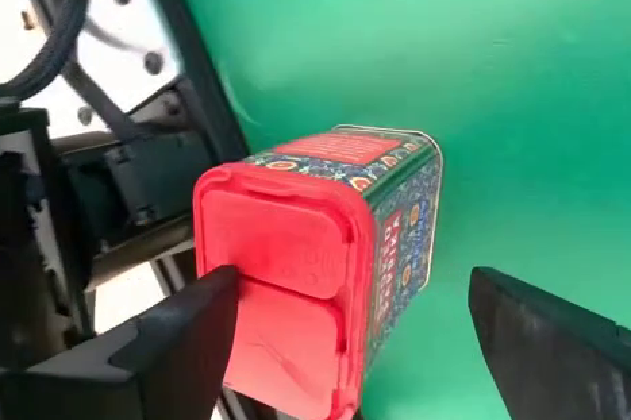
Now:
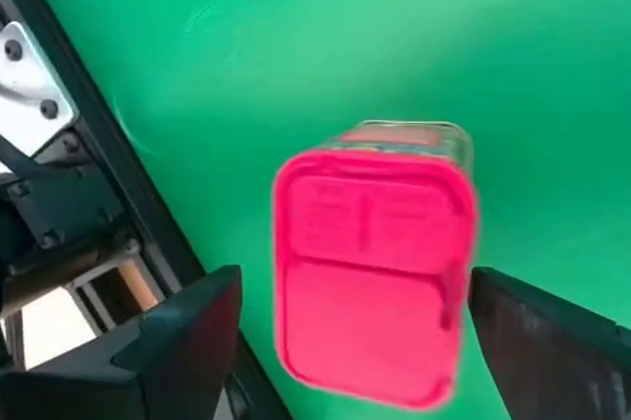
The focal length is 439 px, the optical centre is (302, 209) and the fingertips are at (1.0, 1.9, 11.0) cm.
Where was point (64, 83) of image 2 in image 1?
[171, 34]
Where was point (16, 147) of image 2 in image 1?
[114, 102]
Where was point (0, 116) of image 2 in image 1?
[101, 66]
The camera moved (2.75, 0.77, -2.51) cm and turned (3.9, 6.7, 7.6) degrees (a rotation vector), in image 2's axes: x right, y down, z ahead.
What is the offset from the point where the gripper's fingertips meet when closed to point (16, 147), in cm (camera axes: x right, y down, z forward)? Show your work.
In image 1: (114, 102)
Lens distortion: small, but there's too little parallax to triangulate reliably
Depth ≈ 20.9 cm
Right of the camera ≈ -13.8 cm
Down from the camera ≈ -3.0 cm
From the fingertips = (right, down, depth) - fingertips = (-13.8, -3.0, 20.9) - (1.0, 1.9, 11.0) = (-14.8, -4.9, 9.9) cm
Between the fingers? no
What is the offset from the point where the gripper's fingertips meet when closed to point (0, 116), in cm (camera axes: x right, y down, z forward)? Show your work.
In image 1: (101, 66)
Lens distortion: small, but there's too little parallax to triangulate reliably
Depth ≈ 21.3 cm
Right of the camera ≈ -14.8 cm
Down from the camera ≈ -4.6 cm
From the fingertips = (right, down, depth) - fingertips = (-14.8, -4.6, 21.3) - (1.0, 1.9, 11.0) = (-15.8, -6.5, 10.3) cm
Between the fingers? no
